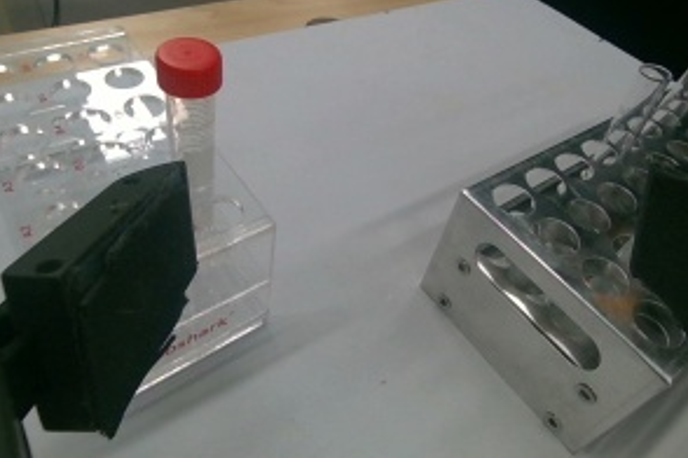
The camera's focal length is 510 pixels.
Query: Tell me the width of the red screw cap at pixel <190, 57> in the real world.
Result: Maybe 20 mm.
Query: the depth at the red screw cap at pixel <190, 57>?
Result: It's about 162 mm away.
